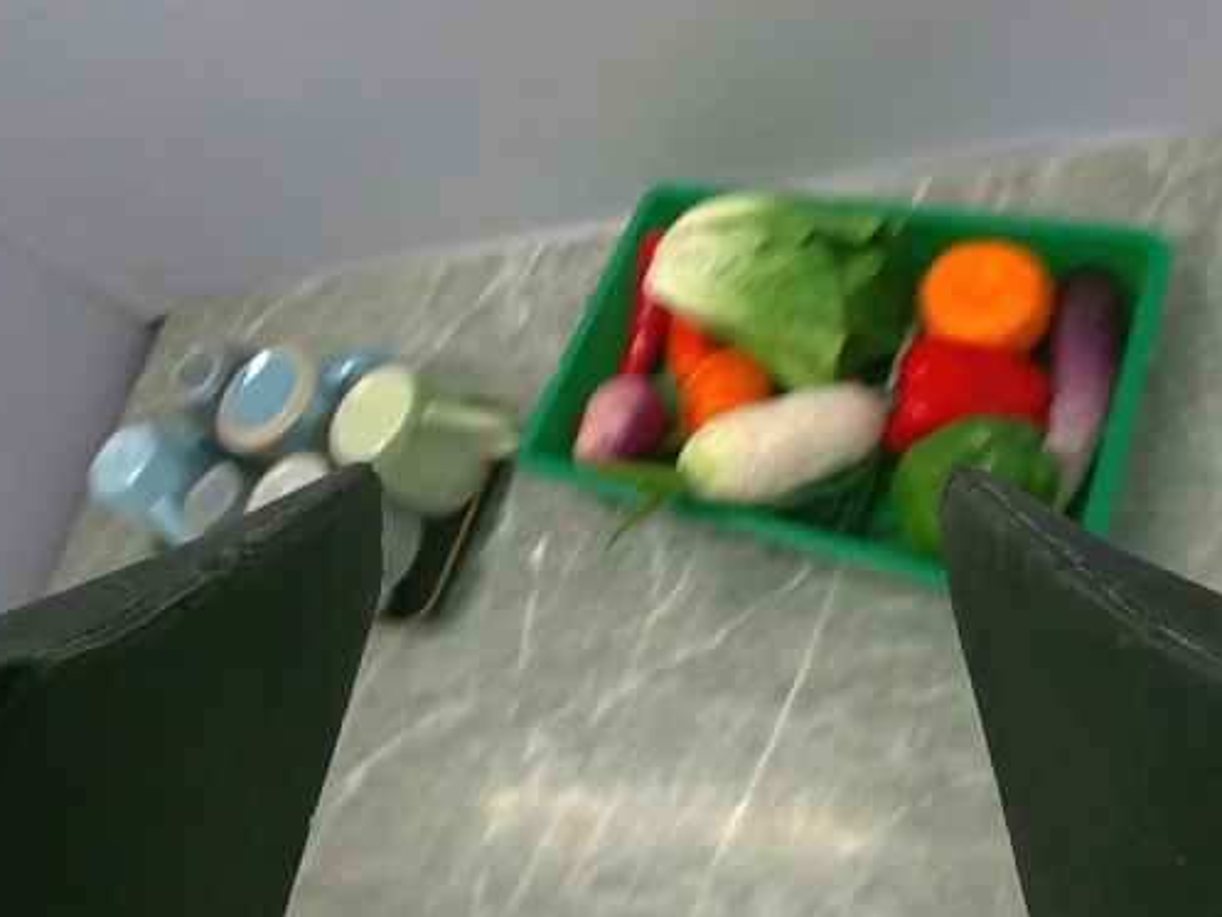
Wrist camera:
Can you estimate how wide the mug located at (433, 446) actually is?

111 mm wide.

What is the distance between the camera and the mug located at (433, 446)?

676 mm from the camera.

